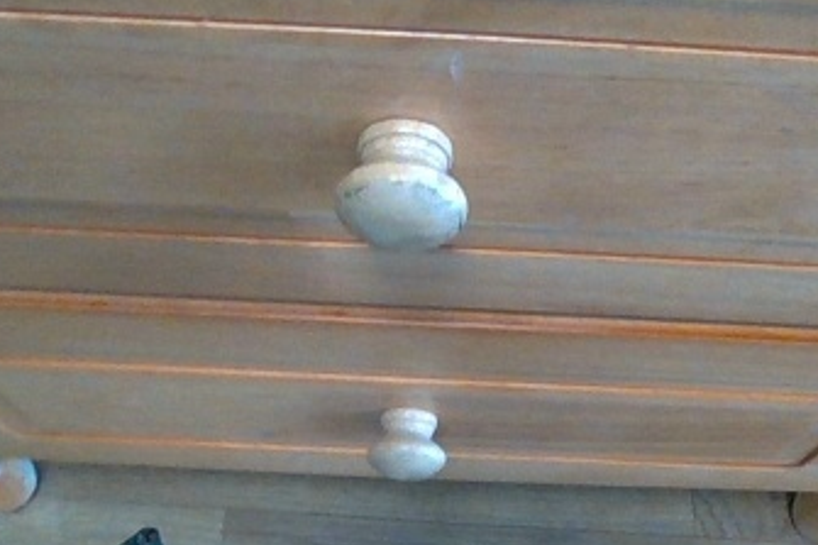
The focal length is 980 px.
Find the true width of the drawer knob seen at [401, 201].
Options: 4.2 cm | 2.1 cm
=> 2.1 cm
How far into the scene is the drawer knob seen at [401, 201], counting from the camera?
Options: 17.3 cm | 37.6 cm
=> 17.3 cm
